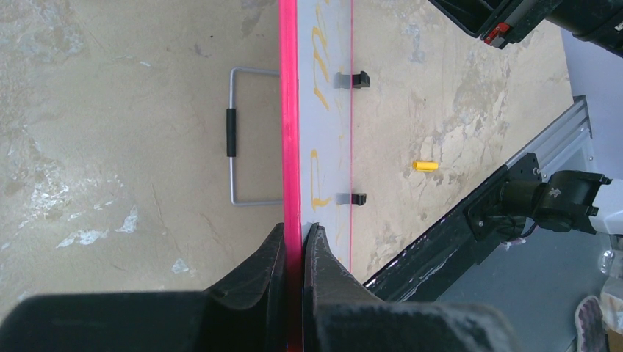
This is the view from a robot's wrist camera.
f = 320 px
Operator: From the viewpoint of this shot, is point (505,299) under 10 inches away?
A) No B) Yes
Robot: A
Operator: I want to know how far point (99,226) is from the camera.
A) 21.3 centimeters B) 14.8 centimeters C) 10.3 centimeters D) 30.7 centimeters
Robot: D
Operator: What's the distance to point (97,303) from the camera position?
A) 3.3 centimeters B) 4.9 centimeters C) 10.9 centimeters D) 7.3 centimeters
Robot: A
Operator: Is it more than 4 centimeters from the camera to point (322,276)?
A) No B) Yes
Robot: B
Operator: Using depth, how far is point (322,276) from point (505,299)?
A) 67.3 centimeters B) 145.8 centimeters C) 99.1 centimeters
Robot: A
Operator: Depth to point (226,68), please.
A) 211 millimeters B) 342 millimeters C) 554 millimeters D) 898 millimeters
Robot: B
